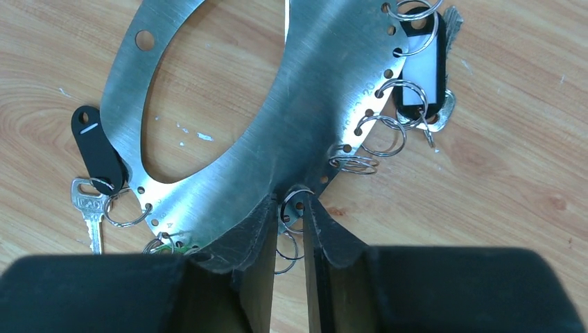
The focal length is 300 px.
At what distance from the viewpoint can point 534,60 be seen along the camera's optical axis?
0.423 feet

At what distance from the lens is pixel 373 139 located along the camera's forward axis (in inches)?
5.67

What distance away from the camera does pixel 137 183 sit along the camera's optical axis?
157 mm

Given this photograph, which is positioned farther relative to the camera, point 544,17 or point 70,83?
point 70,83

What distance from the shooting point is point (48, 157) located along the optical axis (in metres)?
0.165

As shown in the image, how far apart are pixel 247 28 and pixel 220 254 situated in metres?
0.107

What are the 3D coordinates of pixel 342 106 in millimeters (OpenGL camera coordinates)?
(24, 27, -138)

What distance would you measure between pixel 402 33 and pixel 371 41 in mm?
14

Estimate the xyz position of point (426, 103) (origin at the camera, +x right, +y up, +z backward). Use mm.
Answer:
(61, 27, -133)

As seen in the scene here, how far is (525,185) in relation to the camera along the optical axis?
0.141m

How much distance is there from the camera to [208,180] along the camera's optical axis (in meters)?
0.154

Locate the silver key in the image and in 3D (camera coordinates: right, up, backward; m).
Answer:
[89, 209], at (-0.115, -0.025, -0.169)

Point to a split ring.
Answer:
(297, 209)

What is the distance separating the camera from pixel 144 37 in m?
0.138

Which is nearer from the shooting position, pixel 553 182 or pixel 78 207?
pixel 553 182

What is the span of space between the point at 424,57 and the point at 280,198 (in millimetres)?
93

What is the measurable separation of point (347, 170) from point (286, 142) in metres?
0.033

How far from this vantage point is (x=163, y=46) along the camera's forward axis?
0.452 feet
